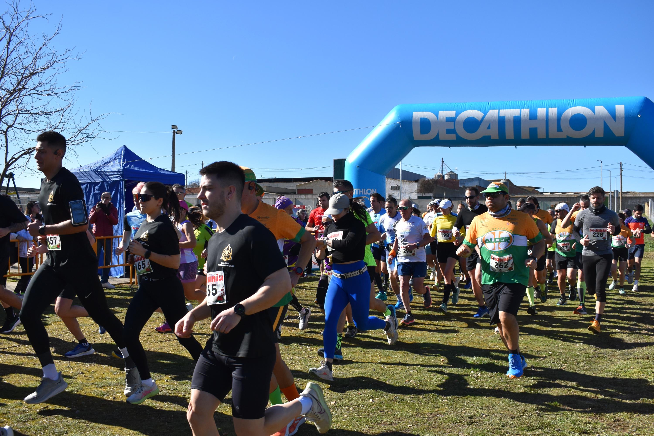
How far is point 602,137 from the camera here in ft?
49.1

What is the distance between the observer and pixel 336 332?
5324 millimetres

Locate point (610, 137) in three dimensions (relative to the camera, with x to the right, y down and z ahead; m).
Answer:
(8.38, -2.40, 14.86)

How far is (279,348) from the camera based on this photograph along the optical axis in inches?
259

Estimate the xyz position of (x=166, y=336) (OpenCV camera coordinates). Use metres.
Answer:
(-2.34, 1.72, 7.30)

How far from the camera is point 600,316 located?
25.2 ft

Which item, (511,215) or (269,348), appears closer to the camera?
(269,348)

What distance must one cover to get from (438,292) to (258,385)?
386 inches

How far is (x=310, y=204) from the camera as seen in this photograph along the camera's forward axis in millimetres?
42188

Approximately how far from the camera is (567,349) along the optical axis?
6750mm

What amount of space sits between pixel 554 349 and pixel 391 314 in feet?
7.74

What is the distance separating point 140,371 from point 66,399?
836mm

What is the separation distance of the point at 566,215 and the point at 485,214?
5512mm

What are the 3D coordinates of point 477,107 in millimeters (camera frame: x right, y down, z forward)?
(4718, -3461, 15734)

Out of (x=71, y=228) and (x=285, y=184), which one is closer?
(x=71, y=228)

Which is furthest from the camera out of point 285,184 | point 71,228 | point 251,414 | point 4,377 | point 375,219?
point 285,184

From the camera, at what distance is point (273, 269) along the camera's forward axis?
102 inches

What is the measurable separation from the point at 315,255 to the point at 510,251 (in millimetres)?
2148

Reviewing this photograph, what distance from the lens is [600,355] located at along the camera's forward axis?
654 centimetres

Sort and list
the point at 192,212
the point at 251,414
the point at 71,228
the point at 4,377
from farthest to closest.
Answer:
the point at 192,212 > the point at 4,377 > the point at 71,228 > the point at 251,414

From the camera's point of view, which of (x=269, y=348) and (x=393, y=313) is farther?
(x=393, y=313)

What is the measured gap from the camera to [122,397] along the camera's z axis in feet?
15.8

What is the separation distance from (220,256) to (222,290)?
186 mm
